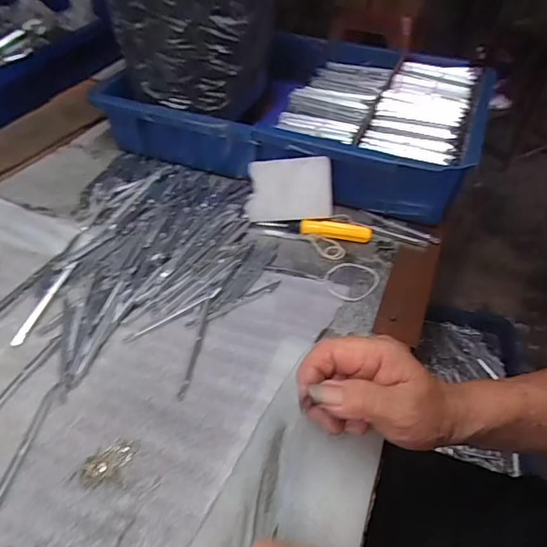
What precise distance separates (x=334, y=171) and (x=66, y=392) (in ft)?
1.021

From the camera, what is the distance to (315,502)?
284 millimetres

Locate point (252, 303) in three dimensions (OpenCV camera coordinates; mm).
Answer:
(-18, 26, 401)

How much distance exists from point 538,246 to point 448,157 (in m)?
1.038

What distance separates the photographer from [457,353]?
1051mm

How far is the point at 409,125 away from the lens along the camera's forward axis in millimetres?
487

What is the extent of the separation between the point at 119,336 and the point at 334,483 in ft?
0.649

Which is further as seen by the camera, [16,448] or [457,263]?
[457,263]

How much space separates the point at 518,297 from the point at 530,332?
0.110 m

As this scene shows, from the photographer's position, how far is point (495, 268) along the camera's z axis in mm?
1266

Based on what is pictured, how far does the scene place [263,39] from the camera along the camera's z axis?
0.526 meters

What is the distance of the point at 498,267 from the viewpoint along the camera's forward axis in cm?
127.0

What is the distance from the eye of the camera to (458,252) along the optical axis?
1.309 meters

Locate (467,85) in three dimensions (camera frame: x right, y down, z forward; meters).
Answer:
(0.228, -0.221, 0.542)

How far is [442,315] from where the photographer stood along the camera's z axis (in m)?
1.124

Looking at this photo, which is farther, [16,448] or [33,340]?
[33,340]

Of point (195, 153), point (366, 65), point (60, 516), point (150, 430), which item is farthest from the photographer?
point (366, 65)

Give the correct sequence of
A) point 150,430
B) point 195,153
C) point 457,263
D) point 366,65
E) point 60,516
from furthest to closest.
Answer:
point 457,263, point 366,65, point 195,153, point 150,430, point 60,516

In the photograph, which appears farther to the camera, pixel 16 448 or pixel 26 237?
pixel 26 237

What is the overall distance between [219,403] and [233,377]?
0.075 feet

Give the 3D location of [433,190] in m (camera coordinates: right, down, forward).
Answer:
(0.152, -0.080, 0.441)

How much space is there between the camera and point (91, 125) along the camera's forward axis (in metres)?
0.580

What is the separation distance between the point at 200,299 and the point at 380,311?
0.155 meters
